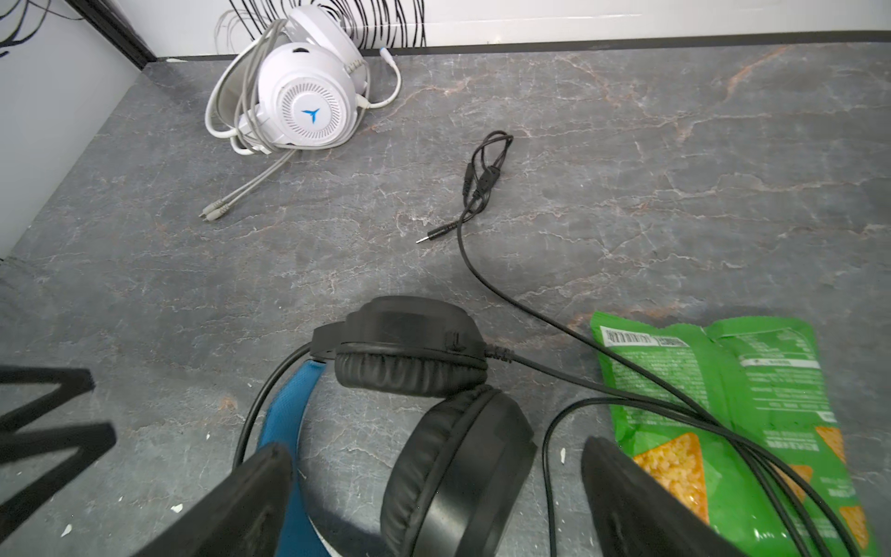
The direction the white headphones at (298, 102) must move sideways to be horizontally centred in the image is right.
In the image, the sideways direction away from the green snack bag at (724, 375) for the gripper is left.
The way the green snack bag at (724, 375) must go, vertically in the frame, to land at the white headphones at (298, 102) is up.
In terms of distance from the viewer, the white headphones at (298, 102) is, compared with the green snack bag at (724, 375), farther.
